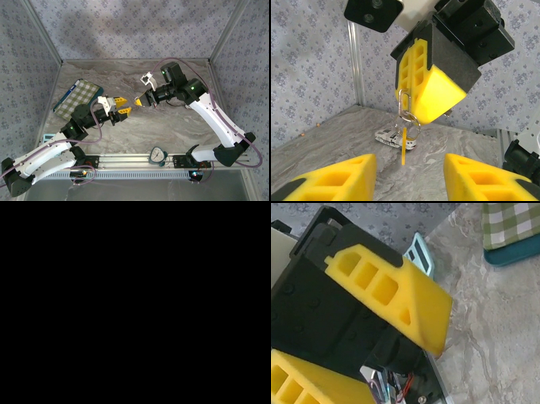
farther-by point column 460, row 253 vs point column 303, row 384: 484mm
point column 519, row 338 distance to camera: 449mm
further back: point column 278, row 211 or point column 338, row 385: point column 278, row 211
